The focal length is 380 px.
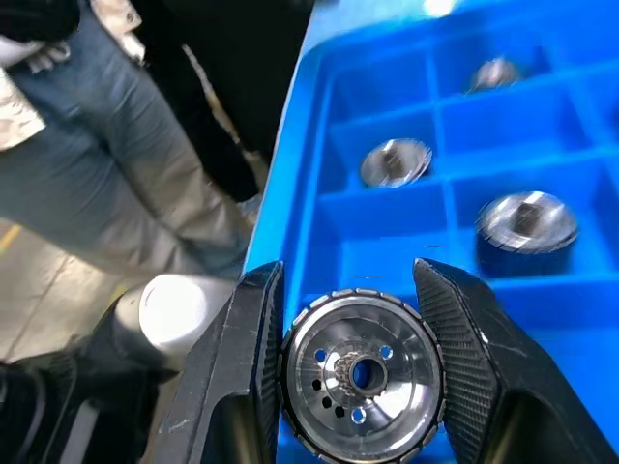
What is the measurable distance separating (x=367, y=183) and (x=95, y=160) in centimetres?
62.4

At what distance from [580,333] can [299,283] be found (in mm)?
103

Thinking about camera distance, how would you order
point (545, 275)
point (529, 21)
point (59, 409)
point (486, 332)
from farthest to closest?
1. point (59, 409)
2. point (529, 21)
3. point (545, 275)
4. point (486, 332)

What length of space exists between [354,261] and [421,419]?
0.112 meters

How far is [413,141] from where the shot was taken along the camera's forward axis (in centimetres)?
19.4

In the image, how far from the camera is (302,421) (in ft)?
0.256

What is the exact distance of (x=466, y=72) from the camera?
205mm

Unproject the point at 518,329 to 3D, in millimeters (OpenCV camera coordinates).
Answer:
(39, 18, 69)

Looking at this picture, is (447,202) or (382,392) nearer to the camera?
(382,392)

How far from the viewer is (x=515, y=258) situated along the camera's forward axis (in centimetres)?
14.8

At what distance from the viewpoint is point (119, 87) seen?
658mm

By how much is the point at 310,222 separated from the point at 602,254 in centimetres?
11.7

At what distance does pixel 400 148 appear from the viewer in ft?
0.629

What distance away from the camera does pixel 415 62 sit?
206 mm

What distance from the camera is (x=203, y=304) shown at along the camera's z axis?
0.378 m

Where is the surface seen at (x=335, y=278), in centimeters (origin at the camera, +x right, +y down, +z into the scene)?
(1.4, 2.2, 17.4)

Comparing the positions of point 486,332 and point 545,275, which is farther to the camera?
point 545,275

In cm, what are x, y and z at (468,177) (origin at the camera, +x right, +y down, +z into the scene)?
(7.0, -2.3, 16.2)

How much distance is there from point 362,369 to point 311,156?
117 millimetres

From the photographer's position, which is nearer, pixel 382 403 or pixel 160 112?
pixel 382 403

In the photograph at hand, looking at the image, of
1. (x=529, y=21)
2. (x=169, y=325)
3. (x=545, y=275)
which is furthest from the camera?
(x=169, y=325)

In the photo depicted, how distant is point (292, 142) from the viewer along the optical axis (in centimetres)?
17.6
